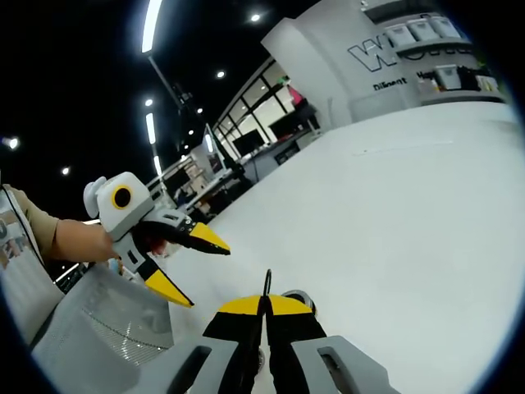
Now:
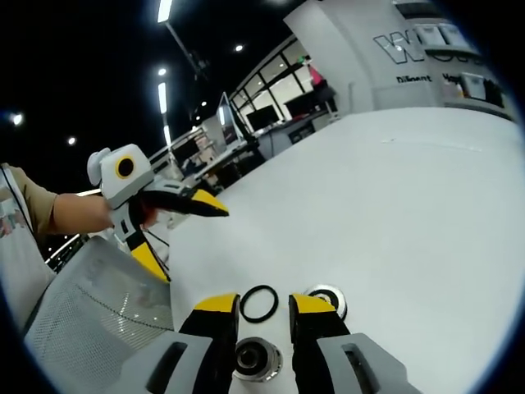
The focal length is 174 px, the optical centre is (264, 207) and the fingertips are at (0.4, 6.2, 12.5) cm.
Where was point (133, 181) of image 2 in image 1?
[131, 211]
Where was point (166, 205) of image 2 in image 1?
[168, 238]
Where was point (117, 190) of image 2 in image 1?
[116, 221]
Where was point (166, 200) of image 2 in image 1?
[165, 233]
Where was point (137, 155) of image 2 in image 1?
[133, 183]
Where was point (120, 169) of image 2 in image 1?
[116, 200]
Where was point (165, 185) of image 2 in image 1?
[164, 215]
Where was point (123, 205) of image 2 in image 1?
[125, 236]
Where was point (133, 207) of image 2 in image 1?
[136, 237]
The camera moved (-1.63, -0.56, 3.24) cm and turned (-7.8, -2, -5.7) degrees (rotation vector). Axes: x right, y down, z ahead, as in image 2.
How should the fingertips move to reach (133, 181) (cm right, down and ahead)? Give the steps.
In image 1: (131, 211)
Lens distortion: too large to triangulate
Depth by eye ~ 17.1 cm
Right of the camera ~ -16.6 cm
Down from the camera ~ -3.3 cm
Offset = (right, down, depth) - fingertips = (-16.6, -3.3, 17.1) - (0.4, 6.2, 12.5) = (-17.0, -9.5, 4.6) cm
Between the fingers? no
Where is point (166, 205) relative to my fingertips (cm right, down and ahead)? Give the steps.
In image 1: (168, 238)
Lens distortion: too large to triangulate
Depth by eye ~ 20.0 cm
Right of the camera ~ -12.7 cm
Down from the camera ~ -0.3 cm
Offset = (right, down, depth) - fingertips = (-12.7, -0.3, 20.0) - (0.4, 6.2, 12.5) = (-13.1, -6.5, 7.5) cm
Between the fingers? no
